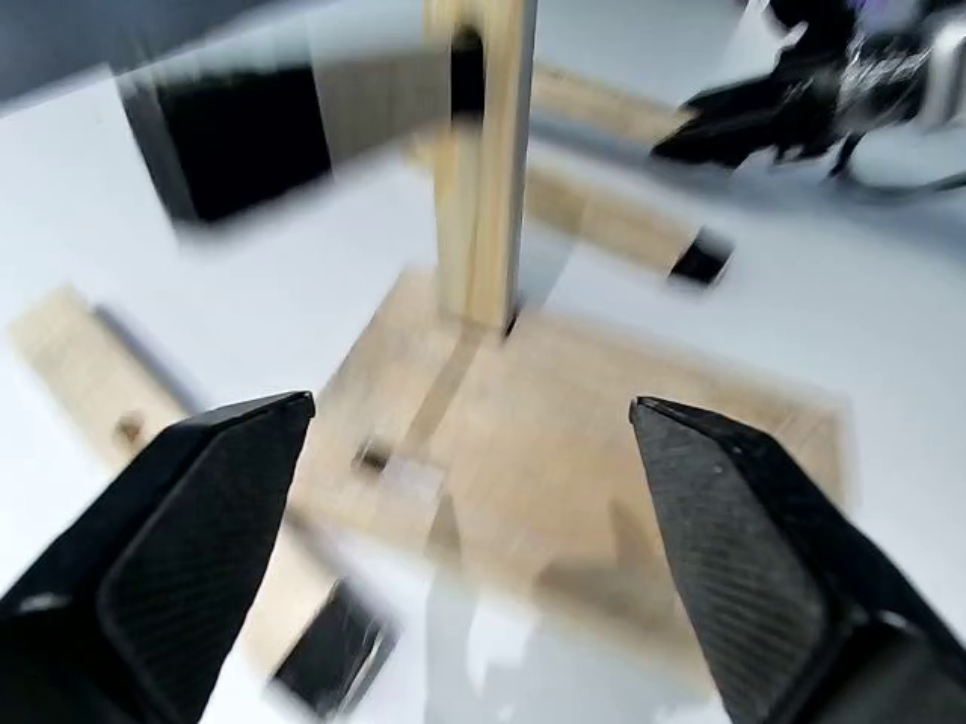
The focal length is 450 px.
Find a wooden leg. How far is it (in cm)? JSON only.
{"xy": [477, 165], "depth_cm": 18.6}
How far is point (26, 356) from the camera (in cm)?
22.7
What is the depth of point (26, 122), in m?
0.329
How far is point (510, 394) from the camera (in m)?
0.219
